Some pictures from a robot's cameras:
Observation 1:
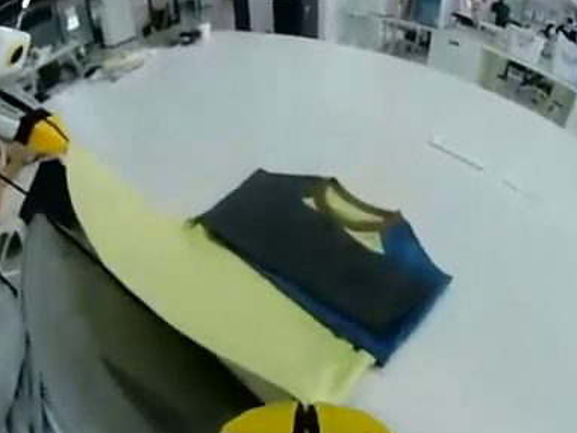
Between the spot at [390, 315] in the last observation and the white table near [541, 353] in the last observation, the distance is 21.1 cm.
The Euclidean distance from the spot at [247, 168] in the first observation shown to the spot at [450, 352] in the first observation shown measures 43.2 cm.
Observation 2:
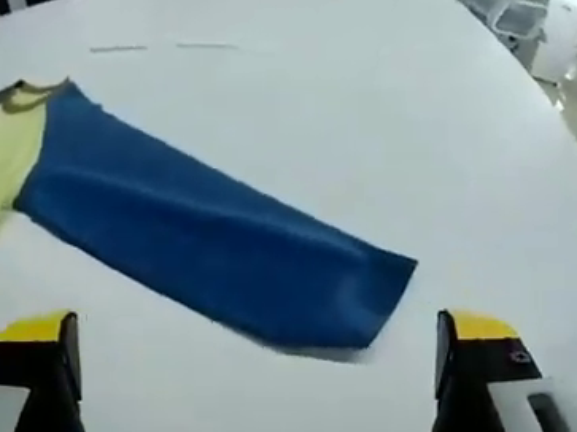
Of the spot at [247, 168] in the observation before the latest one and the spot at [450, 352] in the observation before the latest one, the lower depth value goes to the spot at [450, 352] in the observation before the latest one.
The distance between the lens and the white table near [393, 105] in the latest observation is 32.2 cm.
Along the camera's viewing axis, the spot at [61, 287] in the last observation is 18.7 cm out.
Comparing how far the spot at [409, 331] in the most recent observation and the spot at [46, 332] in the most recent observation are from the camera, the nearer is the spot at [46, 332] in the most recent observation.
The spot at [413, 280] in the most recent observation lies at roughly 19.7 cm from the camera.
